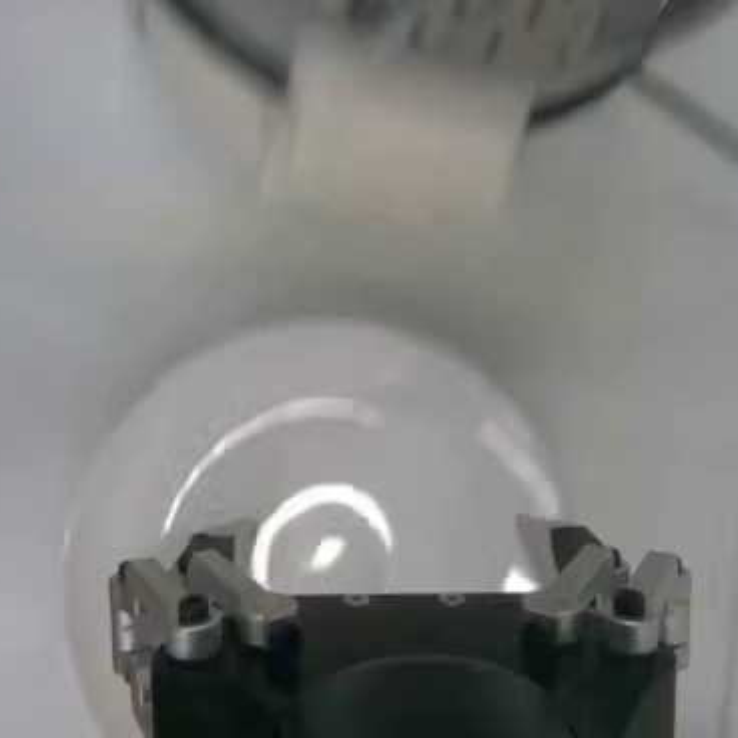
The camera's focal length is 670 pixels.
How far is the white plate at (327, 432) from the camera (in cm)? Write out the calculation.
Physical size ≈ 28.7 cm
Edges: (66, 581), (517, 412)
Apparent size = sqrt((517 - 66)^2 + (581 - 412)^2) = 482 px
Depth = focal length * physical size / apparent size = 670 * 28.7 / 482 = 39.9 cm
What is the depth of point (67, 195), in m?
0.376
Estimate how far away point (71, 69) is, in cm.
37.4
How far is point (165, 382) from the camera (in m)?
0.380
